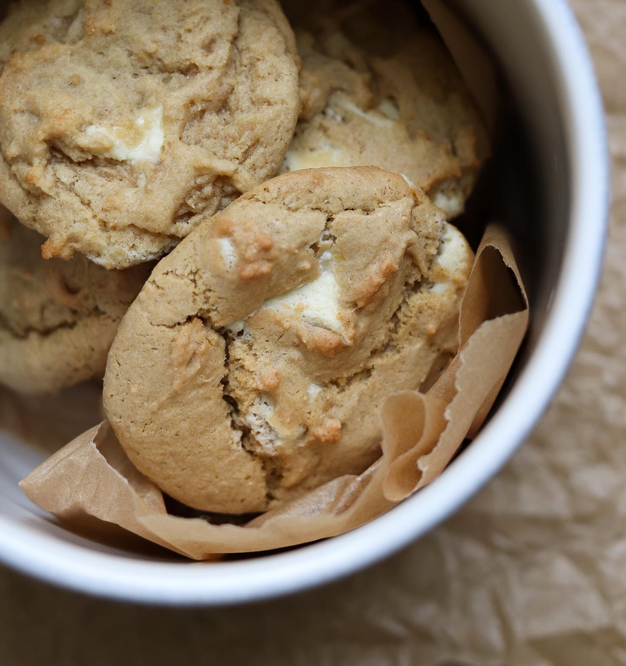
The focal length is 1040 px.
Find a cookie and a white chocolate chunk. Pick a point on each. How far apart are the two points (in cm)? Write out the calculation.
Cookie: at (285, 337), depth ~ 19.5 cm
White chocolate chunk: at (314, 300), depth ~ 19.4 cm
Difference across the image ~ 0.9 cm
Depth difference = 19.5 - 19.4 = 0.1 cm
Distance = sqrt(difference across the image**2 + depth difference**2) = sqrt(0.9**2 + 0.1**2) = 0.9 cm
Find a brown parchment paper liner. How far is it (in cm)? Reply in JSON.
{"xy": [340, 498], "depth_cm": 20.1}
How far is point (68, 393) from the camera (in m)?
0.238
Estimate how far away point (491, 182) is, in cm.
23.3
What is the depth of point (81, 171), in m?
0.196
